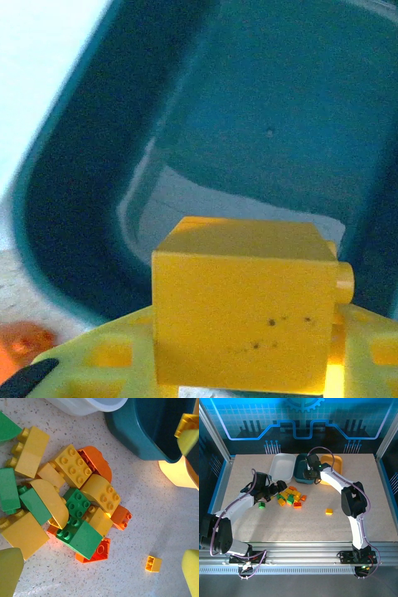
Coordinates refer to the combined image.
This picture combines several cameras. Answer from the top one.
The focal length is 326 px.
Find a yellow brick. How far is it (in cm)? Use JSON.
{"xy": [241, 318], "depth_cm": 6.4}
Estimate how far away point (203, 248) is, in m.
0.069
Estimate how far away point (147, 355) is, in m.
0.066
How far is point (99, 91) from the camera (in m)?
0.155
